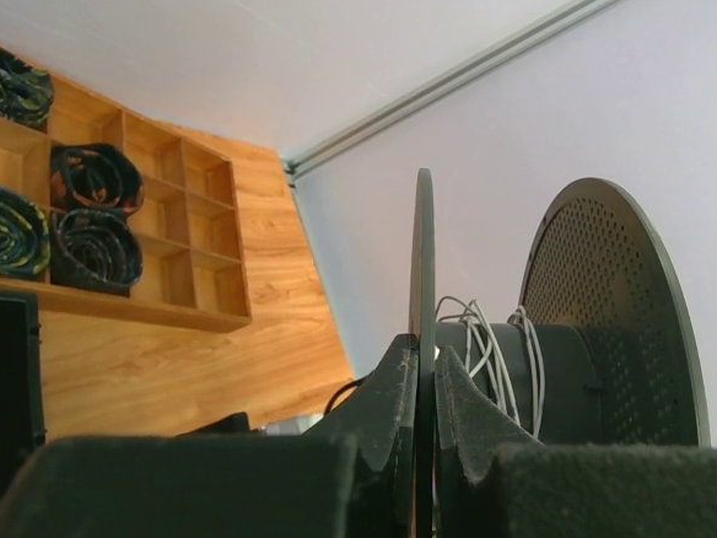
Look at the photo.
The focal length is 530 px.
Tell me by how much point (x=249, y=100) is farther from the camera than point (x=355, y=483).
Approximately 0.797 meters
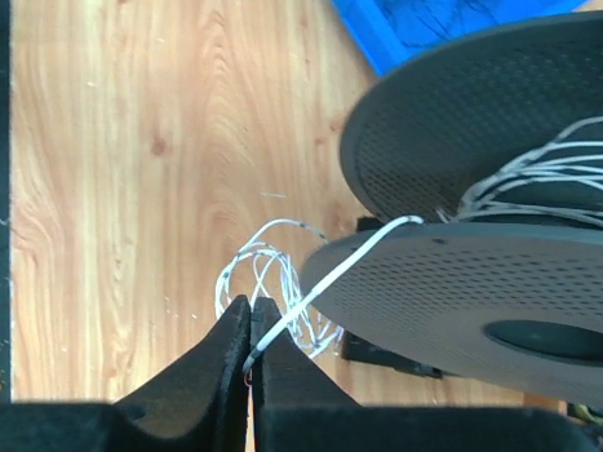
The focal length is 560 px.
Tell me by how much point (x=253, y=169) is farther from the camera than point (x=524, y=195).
Approximately 0.292 meters
